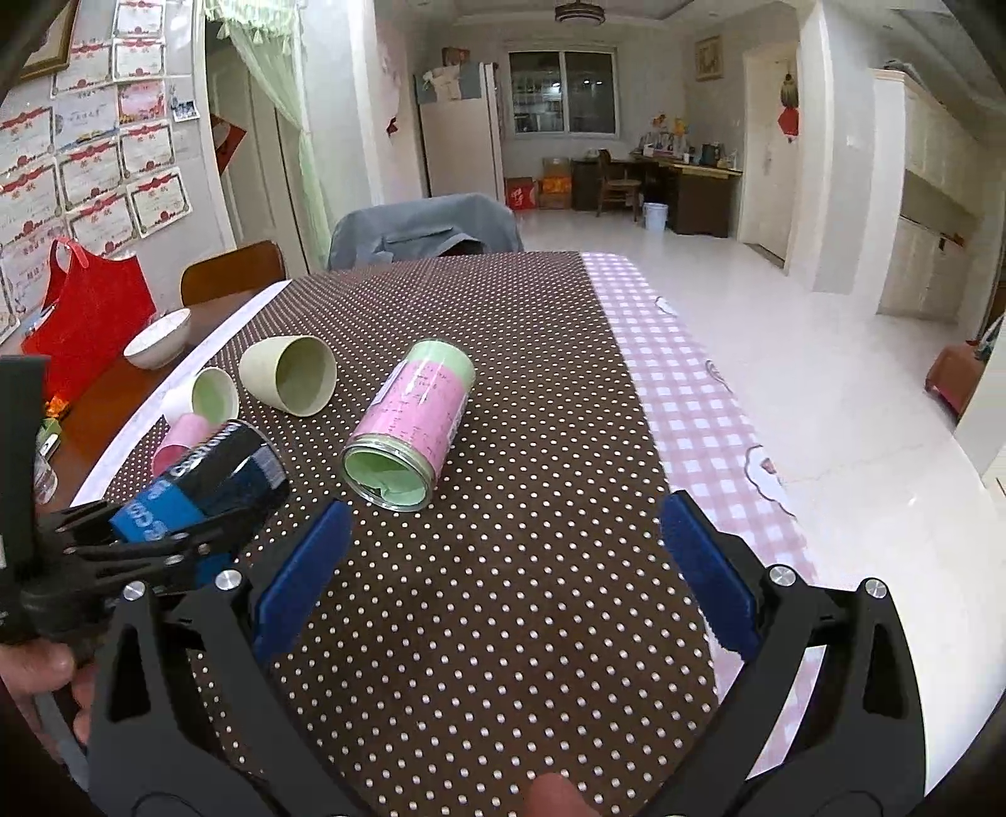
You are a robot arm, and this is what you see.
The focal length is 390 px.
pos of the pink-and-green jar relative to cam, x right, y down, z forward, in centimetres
(-6.2, 2.2, 24.9)
